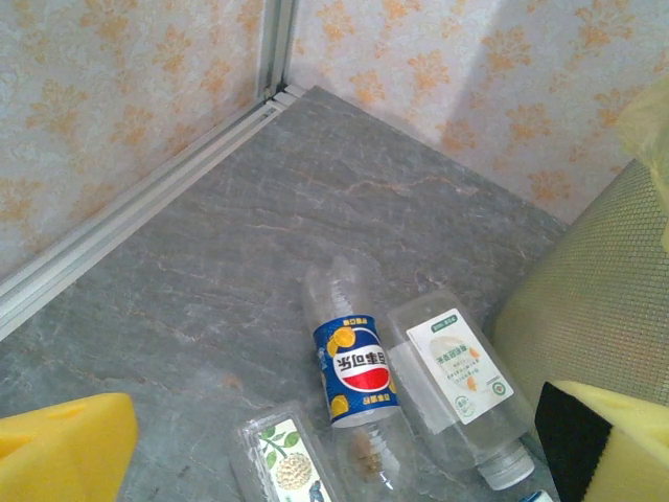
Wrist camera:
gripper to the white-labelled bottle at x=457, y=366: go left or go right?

right

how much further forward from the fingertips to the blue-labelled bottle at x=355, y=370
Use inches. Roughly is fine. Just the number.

7

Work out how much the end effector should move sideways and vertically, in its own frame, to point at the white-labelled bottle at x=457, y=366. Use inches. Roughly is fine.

right: 4, then down: 7

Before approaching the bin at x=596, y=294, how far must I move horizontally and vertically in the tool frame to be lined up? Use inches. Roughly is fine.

right: 7, then down: 3

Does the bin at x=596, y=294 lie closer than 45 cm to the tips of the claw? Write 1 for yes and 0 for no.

1

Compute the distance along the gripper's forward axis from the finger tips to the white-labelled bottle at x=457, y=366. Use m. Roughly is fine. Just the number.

0.21

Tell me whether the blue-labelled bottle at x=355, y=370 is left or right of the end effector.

right

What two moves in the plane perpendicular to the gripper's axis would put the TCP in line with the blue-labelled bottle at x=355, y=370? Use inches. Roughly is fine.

right: 1, then down: 6

